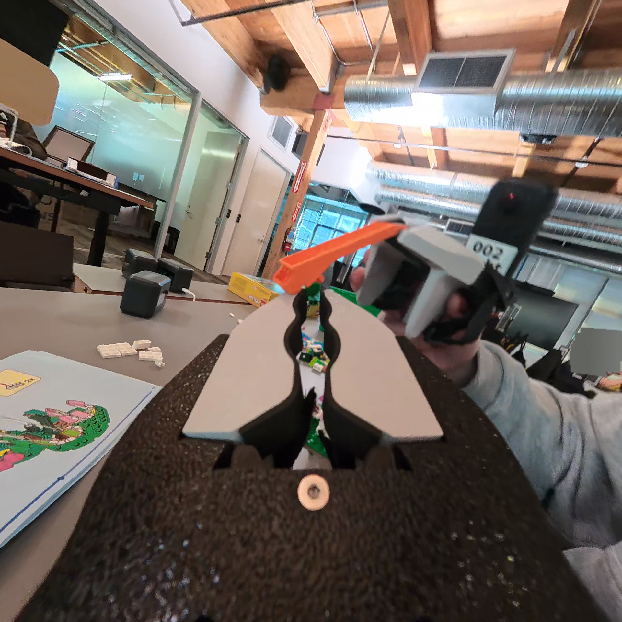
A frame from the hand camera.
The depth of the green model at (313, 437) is 10.8 inches.
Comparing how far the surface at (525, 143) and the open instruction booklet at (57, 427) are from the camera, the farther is the surface at (525, 143).
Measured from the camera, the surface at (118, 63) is 113.4 inches away.
